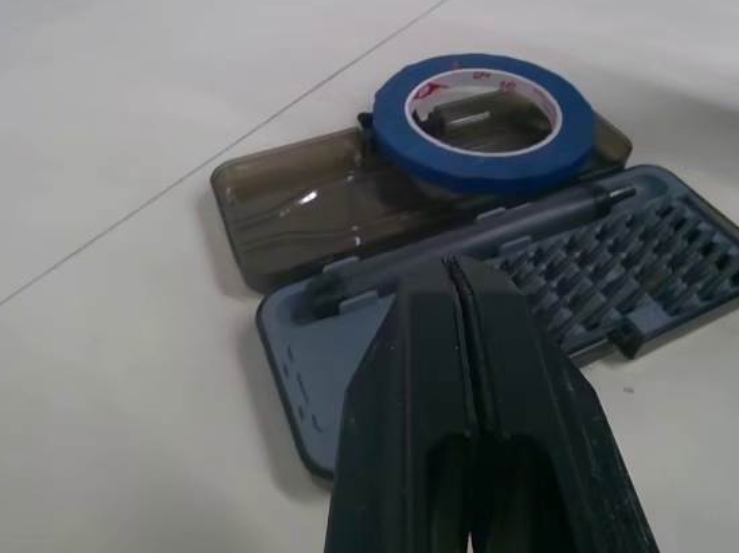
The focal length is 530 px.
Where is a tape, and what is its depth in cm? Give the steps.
Pixel: (534, 169)
Endpoints: (373, 119), (595, 128)
Apparent size = sqrt((595 - 373)^2 + (128 - 119)^2) = 222 px
Real size ≈ 10.7 cm
Distance = focal length * real size / apparent size = 530 * 10.7 / 222 = 25.5 cm
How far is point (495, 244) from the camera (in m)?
0.21
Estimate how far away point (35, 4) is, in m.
0.40
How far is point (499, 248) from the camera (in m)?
0.21
